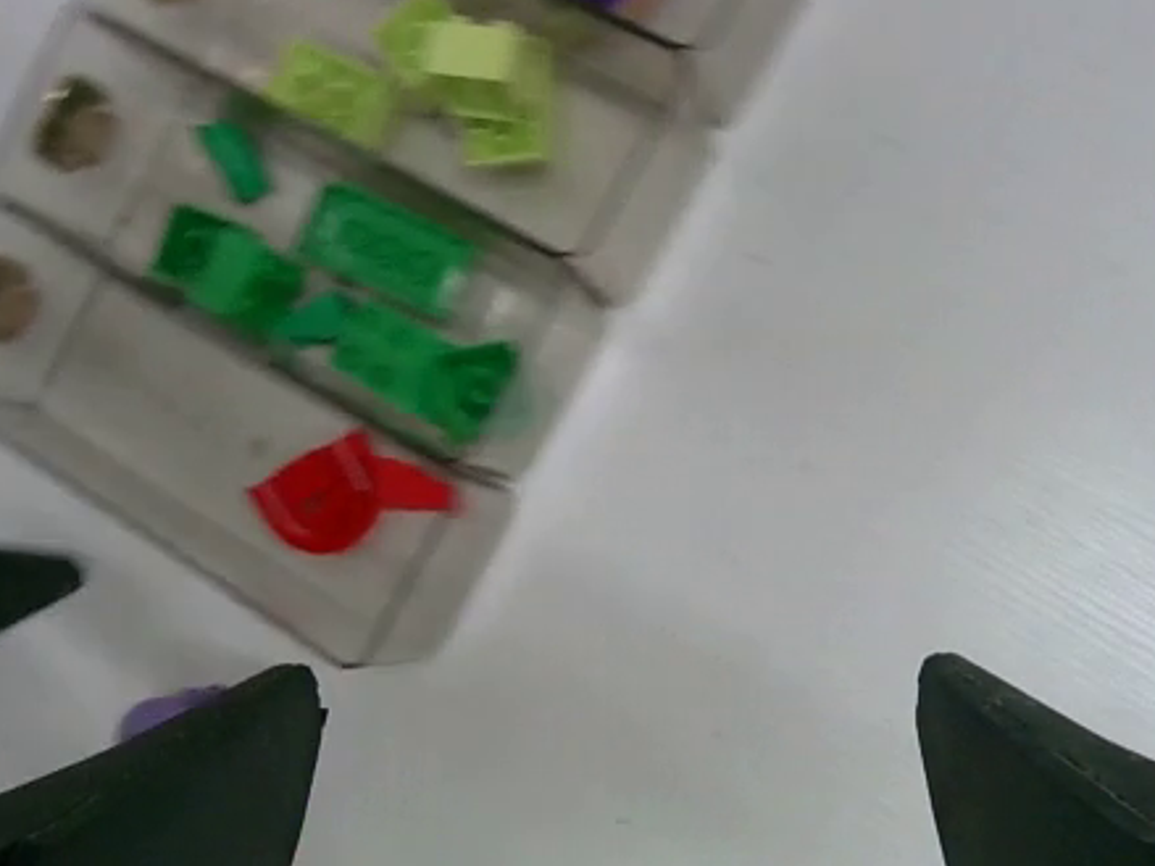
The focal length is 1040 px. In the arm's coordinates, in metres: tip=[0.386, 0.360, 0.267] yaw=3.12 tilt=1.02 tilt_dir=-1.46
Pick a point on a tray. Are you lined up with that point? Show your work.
Tray: pixel (35, 343)
Spot straight below the gripper: (777, 682)
Offset right in the image ≈ -0.308 m
Offset up in the image ≈ 0.145 m
Image right, in the arm's axes = (cos(yaw), sin(yaw)) = (cos(3.12), sin(3.12)) = (-1.000, 0.022)
Image up, in the arm's axes = (-sin(yaw), cos(yaw)) = (-0.022, -1.000)
Move = offset right * image right + offset up * image up = -0.308 * (-1.000, 0.022) + 0.145 * (-0.022, -1.000) = (0.305, -0.152) m
New position = tip + move = (0.386, 0.360) + (0.305, -0.152) = (0.691, 0.208) m
Length of the move = sqrt(0.305^2 + (-0.152)^2) = 0.341 m
Lined up (within 0.02 m)? 0.341 >= 0.02, so no
